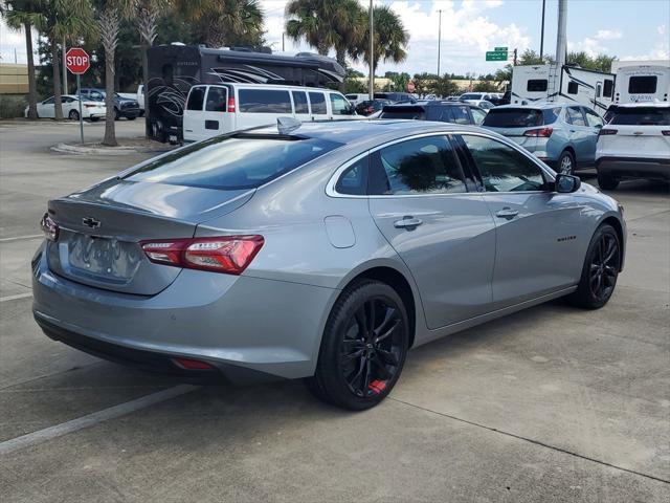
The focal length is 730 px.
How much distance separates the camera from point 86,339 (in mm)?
3688

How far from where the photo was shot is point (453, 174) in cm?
479

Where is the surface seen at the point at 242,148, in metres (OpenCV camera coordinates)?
(-0.58, -0.64, 4.57)

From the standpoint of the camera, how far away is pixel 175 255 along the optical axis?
3473 mm

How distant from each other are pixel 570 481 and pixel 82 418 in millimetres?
2556

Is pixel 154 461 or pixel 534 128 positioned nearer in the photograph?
pixel 154 461

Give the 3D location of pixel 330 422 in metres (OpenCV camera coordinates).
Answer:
(-0.03, 0.93, 3.97)

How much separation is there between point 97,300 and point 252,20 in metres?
29.0

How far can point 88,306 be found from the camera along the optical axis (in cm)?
368

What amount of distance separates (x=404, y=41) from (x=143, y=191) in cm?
4520

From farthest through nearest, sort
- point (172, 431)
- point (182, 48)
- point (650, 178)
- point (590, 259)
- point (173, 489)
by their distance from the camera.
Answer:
point (182, 48)
point (650, 178)
point (590, 259)
point (172, 431)
point (173, 489)

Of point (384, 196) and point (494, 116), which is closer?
point (384, 196)

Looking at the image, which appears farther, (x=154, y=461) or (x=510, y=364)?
(x=510, y=364)

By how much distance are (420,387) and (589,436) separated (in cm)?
105

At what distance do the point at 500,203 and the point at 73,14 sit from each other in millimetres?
26131

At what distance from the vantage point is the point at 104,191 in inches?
162

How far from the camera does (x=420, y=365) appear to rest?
16.0 feet

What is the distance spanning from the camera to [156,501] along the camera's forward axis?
125 inches

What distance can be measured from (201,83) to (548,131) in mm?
10970

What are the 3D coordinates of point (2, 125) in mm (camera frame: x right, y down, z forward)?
(-16625, -6310, 36656)

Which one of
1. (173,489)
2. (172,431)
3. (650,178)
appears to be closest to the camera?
(173,489)

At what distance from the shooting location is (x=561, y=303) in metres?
6.31

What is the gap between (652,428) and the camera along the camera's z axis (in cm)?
394
